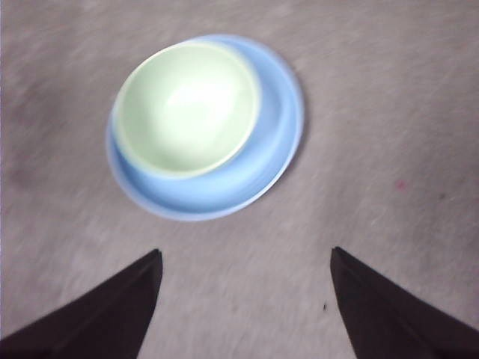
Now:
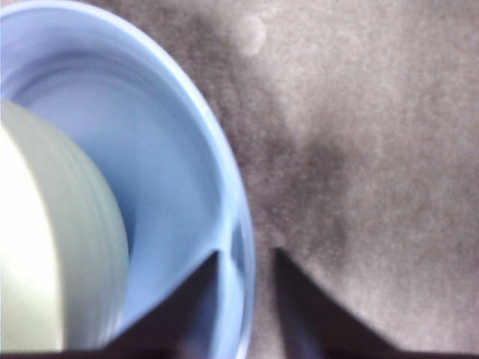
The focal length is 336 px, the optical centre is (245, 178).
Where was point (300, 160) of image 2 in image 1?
[310, 107]
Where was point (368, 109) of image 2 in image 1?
[334, 93]
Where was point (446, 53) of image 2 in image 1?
[357, 80]
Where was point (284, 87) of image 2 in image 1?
[306, 84]
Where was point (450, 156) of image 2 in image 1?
[357, 108]
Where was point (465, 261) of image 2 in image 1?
[362, 138]
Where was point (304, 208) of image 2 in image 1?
[311, 122]
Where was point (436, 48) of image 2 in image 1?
[354, 78]
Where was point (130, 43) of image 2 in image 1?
[259, 57]
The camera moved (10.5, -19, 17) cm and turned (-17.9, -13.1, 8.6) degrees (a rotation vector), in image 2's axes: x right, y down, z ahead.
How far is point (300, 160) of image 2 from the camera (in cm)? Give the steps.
Same point in image 1: (310, 107)
Lens distortion: small
Corrected for the turn = (310, 107) rotated by (17.9, 13.1, -8.6) degrees = (388, -44)
Parallax in y = -44 − 160 = -204 px
Pixels from centre = -44 − 178 = -222 px
Depth = (focal length × move down − pixels from centre × move ahead) ÷ parallax = (336 × (-19) − (-222) × 17) ÷ (-204) = (-6384 − (-3774)) ÷ (-204) = -2610 ÷ (-204) = 12.8 cm
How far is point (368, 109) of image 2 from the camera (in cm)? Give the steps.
Same point in image 1: (334, 93)
Lens distortion: small
Corrected for the turn = (334, 93) rotated by (17.9, 13.1, -8.6) degrees = (419, -72)
Parallax in y = -72 − 109 = -181 px
Pixels from centre = -72 − 178 = -250 px
Depth = (focal length × move down − pixels from centre × move ahead) ÷ parallax = (336 × (-19) − (-250) × 17) ÷ (-181) = (-6384 − (-4250)) ÷ (-181) = -2134 ÷ (-181) = 11.8 cm
